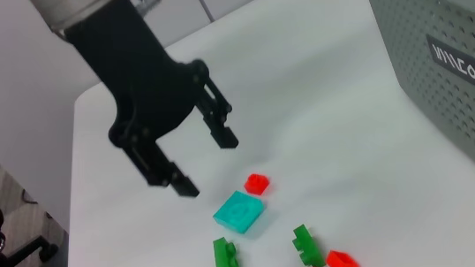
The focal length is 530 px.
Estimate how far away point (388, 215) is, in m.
0.384
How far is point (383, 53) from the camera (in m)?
0.549
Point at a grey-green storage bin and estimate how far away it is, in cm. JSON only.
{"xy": [459, 41], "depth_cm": 30.0}
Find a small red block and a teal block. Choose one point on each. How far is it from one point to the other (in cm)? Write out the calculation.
Small red block: at (257, 183), depth ≈ 45.5 cm
Teal block: at (238, 212), depth ≈ 43.5 cm
Gap in the image plane ≈ 2.6 cm
Depth gap = 45.5 - 43.5 = 2.0 cm
Straight-line distance = √(gap in the image plane² + depth gap²) = √(2.6² + 2.0²) = 3.3 cm
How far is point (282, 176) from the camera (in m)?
0.465
